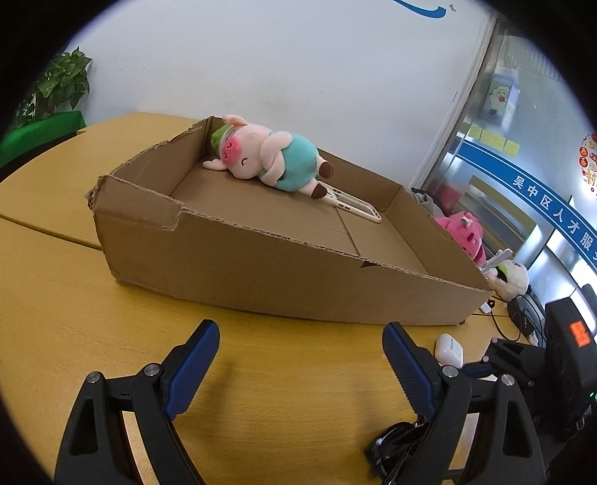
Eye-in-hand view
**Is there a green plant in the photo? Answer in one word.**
Yes

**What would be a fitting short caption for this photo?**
Plush toy in a cardboard box

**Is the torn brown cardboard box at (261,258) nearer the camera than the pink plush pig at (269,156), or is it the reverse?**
The torn brown cardboard box.

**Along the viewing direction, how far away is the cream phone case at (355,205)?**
45.4 cm.

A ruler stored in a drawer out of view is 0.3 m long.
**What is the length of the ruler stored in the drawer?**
The ruler is 0.3 m long.

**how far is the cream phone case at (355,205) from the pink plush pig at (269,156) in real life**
21.8 cm.

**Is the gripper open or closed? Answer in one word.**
Open

